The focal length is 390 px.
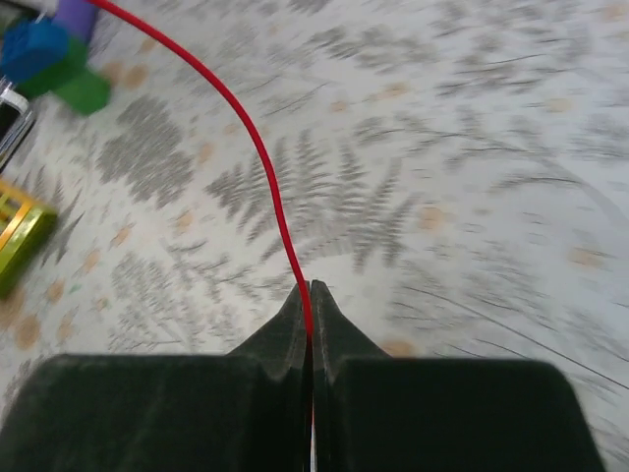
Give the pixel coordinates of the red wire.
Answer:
(266, 163)

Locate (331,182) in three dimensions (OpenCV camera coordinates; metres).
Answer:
(0.011, -0.038, 0.253)

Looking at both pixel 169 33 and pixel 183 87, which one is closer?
pixel 183 87

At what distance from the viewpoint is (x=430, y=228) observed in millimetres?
220

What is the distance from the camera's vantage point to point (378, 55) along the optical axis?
0.271m

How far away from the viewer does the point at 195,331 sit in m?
0.255

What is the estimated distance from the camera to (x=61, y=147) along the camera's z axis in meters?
0.376

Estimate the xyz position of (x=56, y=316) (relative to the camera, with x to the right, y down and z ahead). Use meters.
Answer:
(-0.207, 0.061, 0.306)

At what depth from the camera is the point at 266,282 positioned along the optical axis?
0.247 m

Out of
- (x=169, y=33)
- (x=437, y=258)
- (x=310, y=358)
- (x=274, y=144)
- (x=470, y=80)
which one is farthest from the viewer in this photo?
(x=169, y=33)

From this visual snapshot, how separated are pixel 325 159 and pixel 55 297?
248 mm

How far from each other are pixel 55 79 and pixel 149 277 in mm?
209

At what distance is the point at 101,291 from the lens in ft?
0.975

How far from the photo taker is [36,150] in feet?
1.277

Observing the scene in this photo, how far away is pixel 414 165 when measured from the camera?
0.235 m

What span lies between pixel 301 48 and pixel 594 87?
199 mm

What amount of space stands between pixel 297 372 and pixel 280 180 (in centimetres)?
21.4

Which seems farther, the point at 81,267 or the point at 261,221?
the point at 81,267
